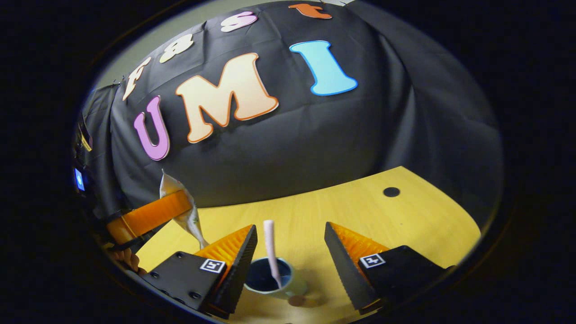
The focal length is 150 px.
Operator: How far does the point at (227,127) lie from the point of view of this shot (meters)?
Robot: 0.429 meters.
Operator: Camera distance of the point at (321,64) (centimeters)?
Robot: 36.9 centimeters.
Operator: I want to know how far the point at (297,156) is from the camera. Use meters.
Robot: 0.460 meters.
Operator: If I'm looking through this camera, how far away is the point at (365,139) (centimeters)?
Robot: 43.7 centimeters.
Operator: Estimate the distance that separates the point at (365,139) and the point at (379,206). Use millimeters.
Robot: 264 millimeters.
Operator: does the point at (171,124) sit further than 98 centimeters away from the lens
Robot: No.
